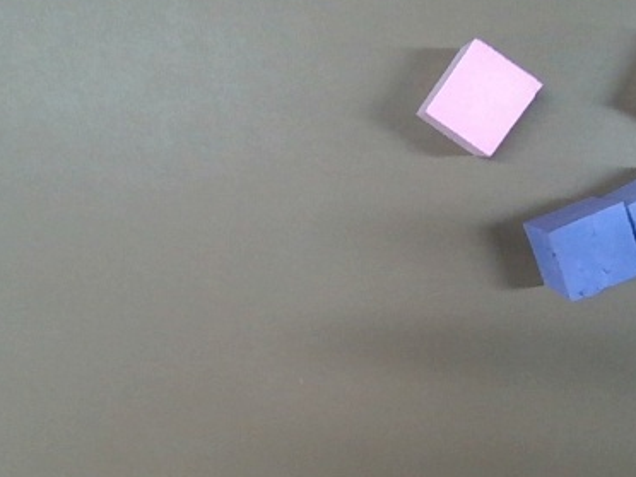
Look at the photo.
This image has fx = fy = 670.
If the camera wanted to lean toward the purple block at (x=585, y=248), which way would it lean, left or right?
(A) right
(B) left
A
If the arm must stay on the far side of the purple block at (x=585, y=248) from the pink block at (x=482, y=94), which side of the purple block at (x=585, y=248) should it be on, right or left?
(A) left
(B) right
B
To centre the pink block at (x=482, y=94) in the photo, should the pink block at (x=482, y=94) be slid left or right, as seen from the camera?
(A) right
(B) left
B
